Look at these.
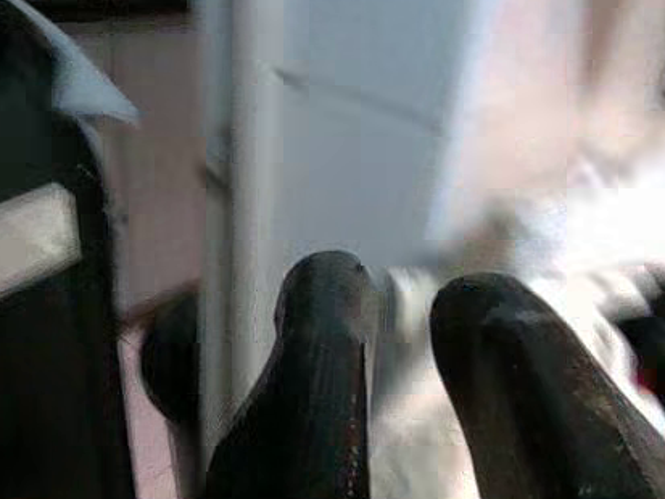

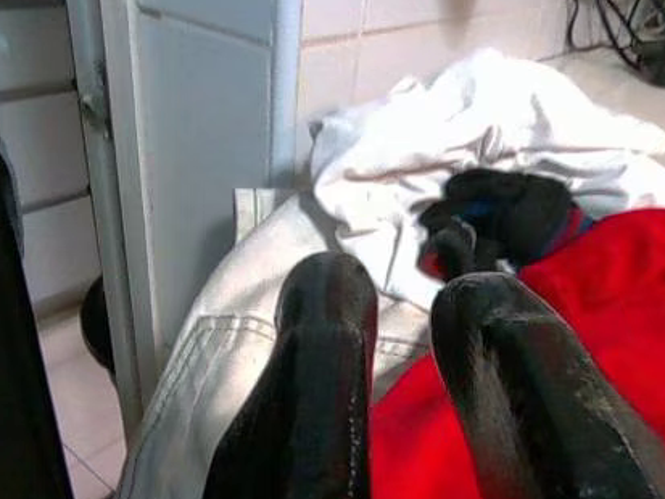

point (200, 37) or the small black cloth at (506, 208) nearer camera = small black cloth at (506, 208)
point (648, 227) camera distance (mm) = 281
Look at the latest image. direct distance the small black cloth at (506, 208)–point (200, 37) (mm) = 219
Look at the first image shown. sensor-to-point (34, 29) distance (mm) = 368
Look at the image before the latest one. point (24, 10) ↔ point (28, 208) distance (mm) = 112
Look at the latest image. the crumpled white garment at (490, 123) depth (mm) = 337
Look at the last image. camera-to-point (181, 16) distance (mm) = 412
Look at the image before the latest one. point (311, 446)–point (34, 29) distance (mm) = 374
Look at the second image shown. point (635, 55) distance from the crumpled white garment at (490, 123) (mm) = 387
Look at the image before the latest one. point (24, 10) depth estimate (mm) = 377
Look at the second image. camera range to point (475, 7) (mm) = 493
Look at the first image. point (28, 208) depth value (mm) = 371
